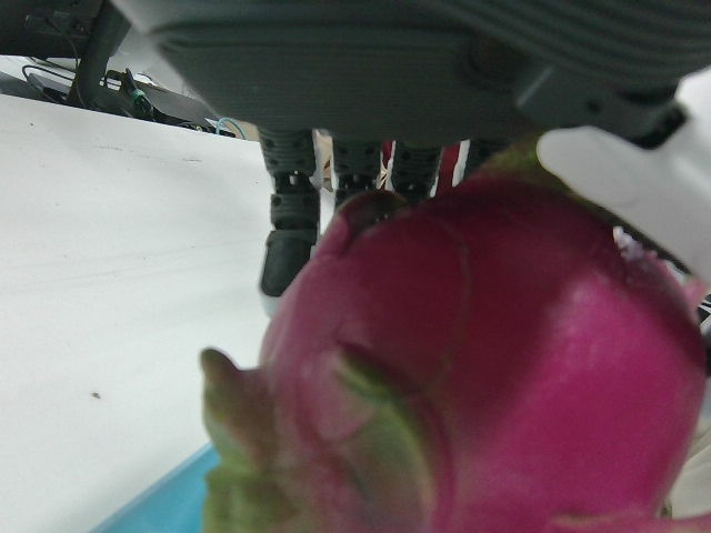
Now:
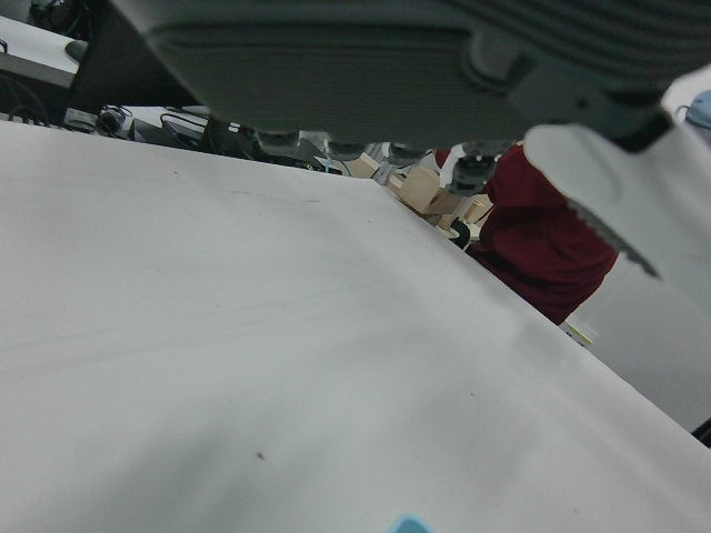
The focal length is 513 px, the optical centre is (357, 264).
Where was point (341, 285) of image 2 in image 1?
[215, 241]
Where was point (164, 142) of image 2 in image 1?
[27, 96]
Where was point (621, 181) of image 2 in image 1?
moved
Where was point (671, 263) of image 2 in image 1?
moved
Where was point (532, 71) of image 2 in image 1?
on the gripper
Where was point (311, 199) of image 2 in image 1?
[193, 158]
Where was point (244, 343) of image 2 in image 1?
[93, 291]
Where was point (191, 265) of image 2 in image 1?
[39, 215]
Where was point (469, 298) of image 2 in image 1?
hidden
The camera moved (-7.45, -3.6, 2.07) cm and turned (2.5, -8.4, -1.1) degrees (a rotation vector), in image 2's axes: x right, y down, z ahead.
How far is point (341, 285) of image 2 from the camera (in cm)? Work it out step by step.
Match in image 1: (215, 241)
Lens distortion: small
Without the rotation = (215, 241) rotated by (-2.5, 8.4, 1.1) degrees = (294, 262)
Disparity in x = 294 - 341 = -47 px
Pixels from centre = 294 - 357 = -63 px
Depth = (focal length × move right - pixels from centre × move ahead) / disparity = (513 × (-7.45) - (-63) × 2.07) / (-47) = (-3821.85 - (-130.41)) / (-47) = -3691.44 / (-47) = 78.5 cm
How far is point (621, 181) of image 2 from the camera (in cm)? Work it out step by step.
Match in image 1: it moved, so can't triangulate
Depth ≈ 8.7 cm
